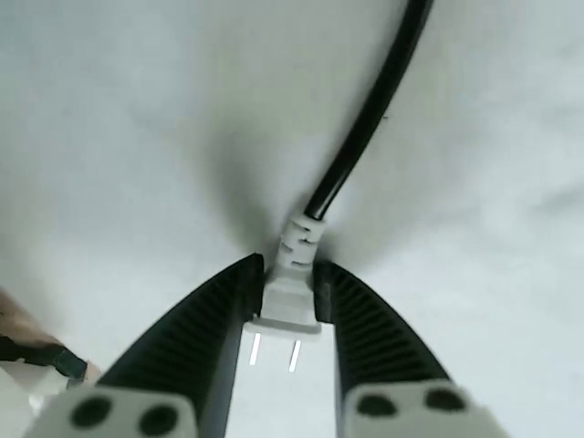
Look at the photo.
What is the distance between the camera and the white two-prong plug located at [284, 316], in centimetres? Leave out the unit.
12.7
The spot at pixel [460, 44] is how far from the camera, in centimetres? Leave out the unit.
9.3
What's the distance from my viewpoint to the spot at pixel [272, 104], in centimetres? Leave out the unit.
10.7
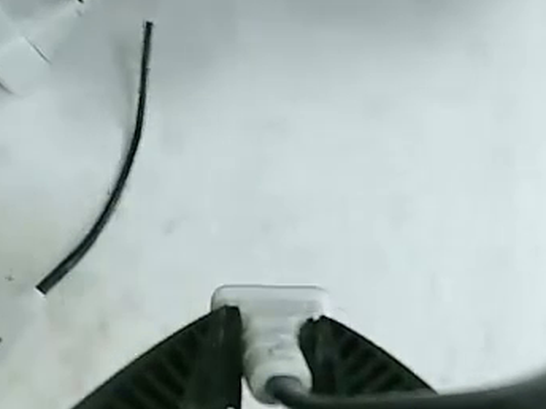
What is the distance between the camera and the white two-prong plug located at [269, 303], in centimetres? Leave out the unit.
13.7
The spot at pixel [375, 45] is how far from the camera, in centimetres? Leave out the unit.
34.4
What's the distance from my viewpoint to the spot at pixel [75, 61], in centimetres? Leave out the unit.
32.4
